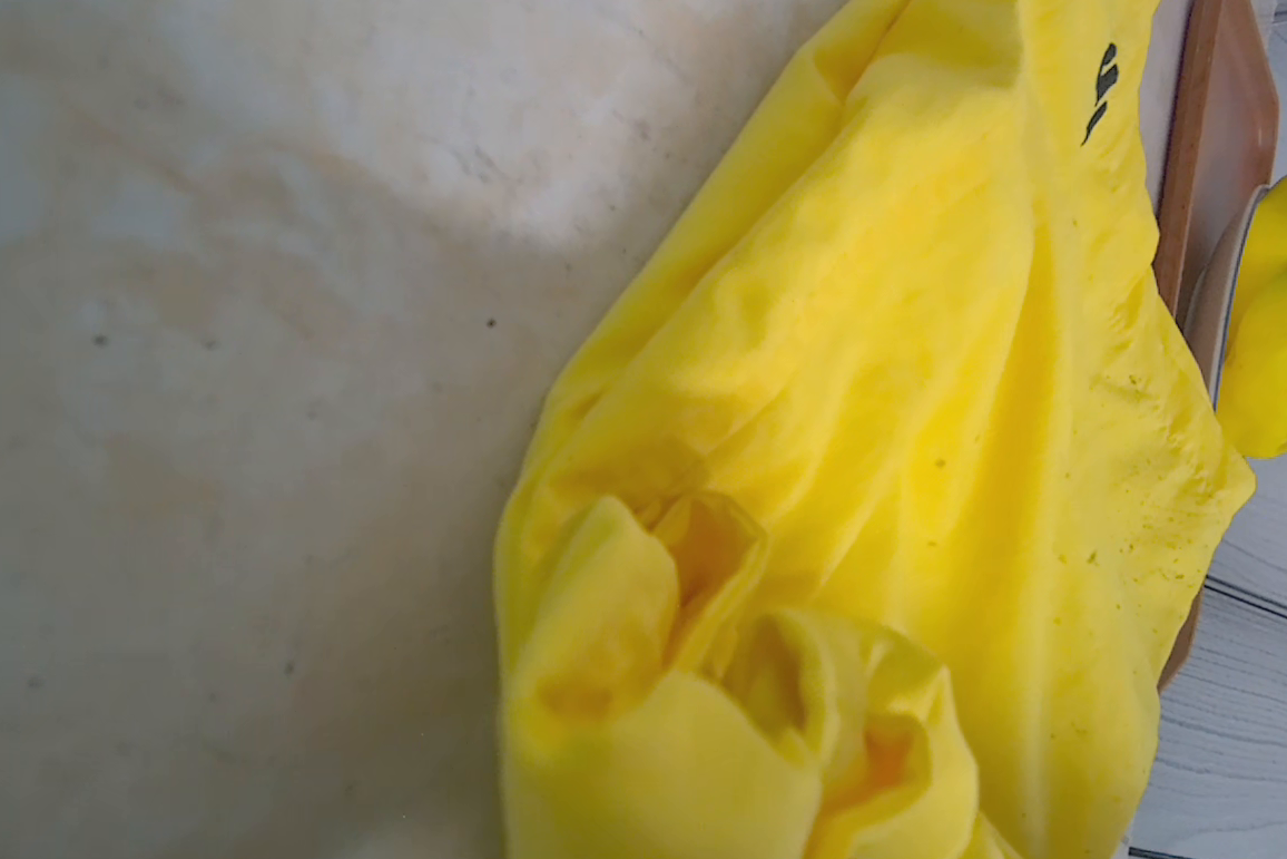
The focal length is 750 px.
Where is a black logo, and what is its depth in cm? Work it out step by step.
Pixel: (1104, 78)
Endpoints: (1093, 130), (1115, 45)
Apparent span = √((1115 − 1093)² + (130 − 45)²) = 88 px
Real span ≈ 2.5 cm
Distance = focal length × real span / apparent span = 750 × 2.5 / 88 = 21.3 cm
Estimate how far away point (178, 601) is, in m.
0.078
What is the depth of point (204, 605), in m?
0.080
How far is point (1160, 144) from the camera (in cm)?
35.4
